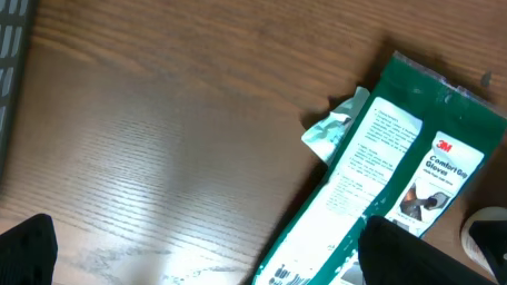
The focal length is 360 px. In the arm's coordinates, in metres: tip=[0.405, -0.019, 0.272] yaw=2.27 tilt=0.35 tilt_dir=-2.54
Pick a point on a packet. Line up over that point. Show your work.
Packet: at (420, 140)
Where the gripper would land: (193, 109)
Gap right in the picture: about 0.215 m
Gap up in the picture: about -0.023 m
Picture right, in the arm's axes = (cos(yaw), sin(yaw)) = (cos(2.27), sin(2.27)) = (-0.644, 0.765)
Picture up, in the arm's axes = (-sin(yaw), cos(yaw)) = (-0.765, -0.644)
Move = gap right * picture right + gap up * picture up = 0.215 * (-0.644, 0.765) + (-0.023) * (-0.765, -0.644) = (-0.121, 0.179) m
New position = tip + move = (0.405, -0.019) + (-0.121, 0.179) = (0.284, 0.160) m
Length of the move = sqrt((-0.121)^2 + 0.179^2) = 0.216 m
Lined up before the move (within 0.02 m)? 0.216 >= 0.02, so no
